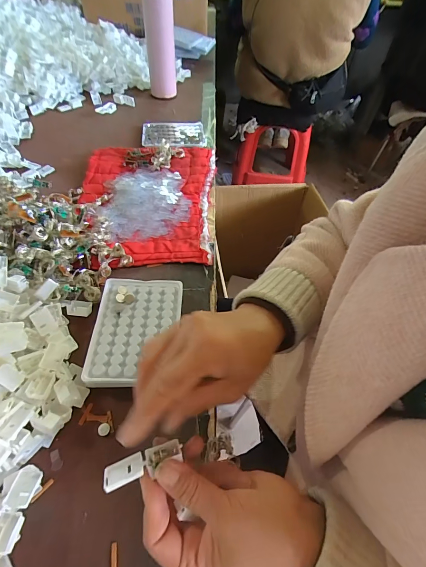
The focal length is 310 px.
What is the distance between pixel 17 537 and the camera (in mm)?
234

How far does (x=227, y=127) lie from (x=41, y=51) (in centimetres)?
155.4

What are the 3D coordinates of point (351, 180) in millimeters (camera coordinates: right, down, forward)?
(902, -672, 2000)

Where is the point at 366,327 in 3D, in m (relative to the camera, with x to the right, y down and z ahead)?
(0.100, 0.028, 0.198)

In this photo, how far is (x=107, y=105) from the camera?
714mm

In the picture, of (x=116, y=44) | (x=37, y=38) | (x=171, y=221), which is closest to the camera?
(x=171, y=221)

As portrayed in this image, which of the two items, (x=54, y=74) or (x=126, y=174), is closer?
(x=126, y=174)

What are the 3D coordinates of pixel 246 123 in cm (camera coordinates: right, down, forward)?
(14.7, -70.4, 134.3)

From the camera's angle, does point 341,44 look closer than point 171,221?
No

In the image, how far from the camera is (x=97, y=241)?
1.428ft

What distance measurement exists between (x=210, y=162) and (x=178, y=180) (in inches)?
3.68

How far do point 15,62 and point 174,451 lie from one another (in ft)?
2.975

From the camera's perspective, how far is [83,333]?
36.3 cm

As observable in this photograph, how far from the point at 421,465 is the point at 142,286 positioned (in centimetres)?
31.1

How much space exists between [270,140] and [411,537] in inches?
68.79

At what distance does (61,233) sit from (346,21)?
129.9 cm

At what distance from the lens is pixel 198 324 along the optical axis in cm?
23.0

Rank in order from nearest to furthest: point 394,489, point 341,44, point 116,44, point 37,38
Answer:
point 394,489
point 37,38
point 116,44
point 341,44

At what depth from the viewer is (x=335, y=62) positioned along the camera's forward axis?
1192 millimetres

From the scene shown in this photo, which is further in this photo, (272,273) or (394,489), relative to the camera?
(272,273)

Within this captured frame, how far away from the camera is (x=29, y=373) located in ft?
1.029

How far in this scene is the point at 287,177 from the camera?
162.3 cm

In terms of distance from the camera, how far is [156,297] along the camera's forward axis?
37.6 centimetres
